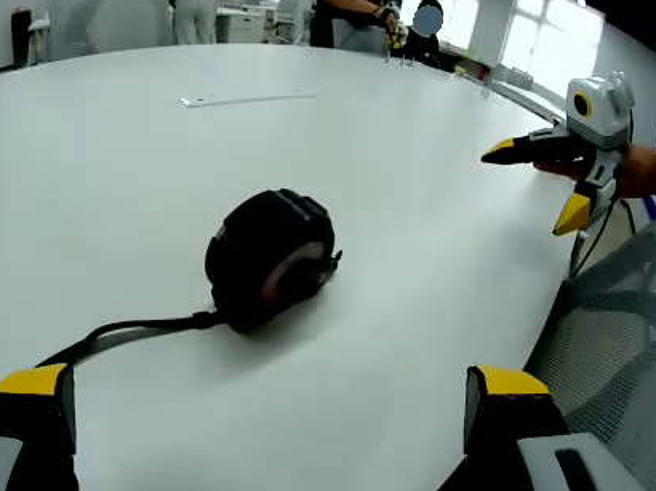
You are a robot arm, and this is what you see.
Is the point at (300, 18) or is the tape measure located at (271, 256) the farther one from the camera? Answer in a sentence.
Of the point at (300, 18) and the tape measure located at (271, 256), the more distant from the viewpoint is the point at (300, 18).
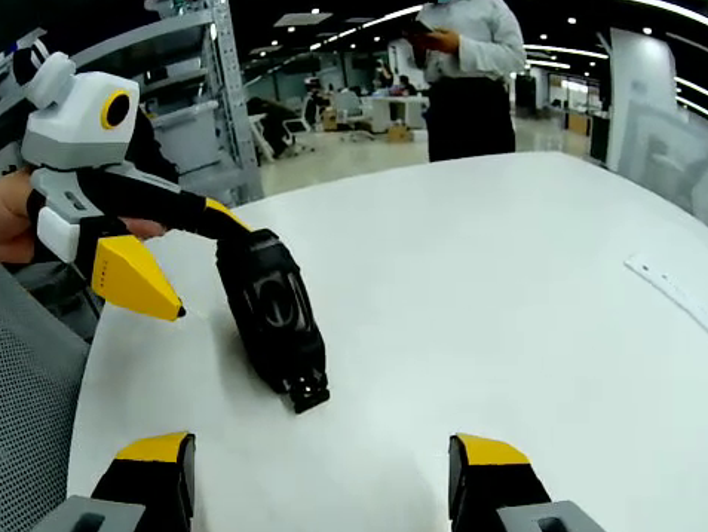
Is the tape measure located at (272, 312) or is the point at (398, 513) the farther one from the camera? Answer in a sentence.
Of the tape measure located at (272, 312) and the point at (398, 513), the more distant from the viewpoint is the tape measure located at (272, 312).
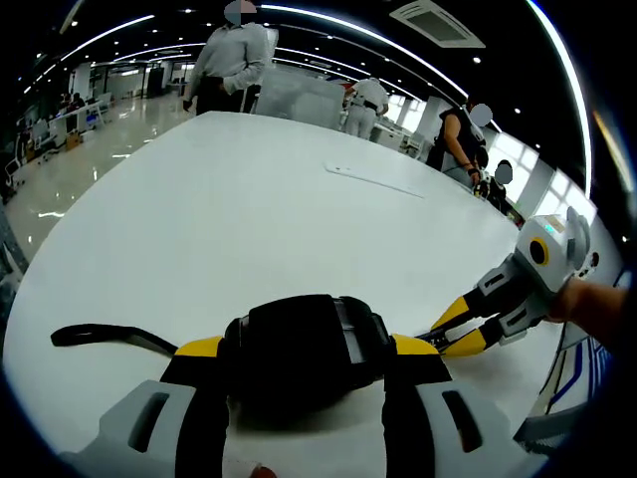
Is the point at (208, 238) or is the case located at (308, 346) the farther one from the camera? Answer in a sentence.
Of the point at (208, 238) and the case located at (308, 346), the more distant from the viewpoint is the point at (208, 238).
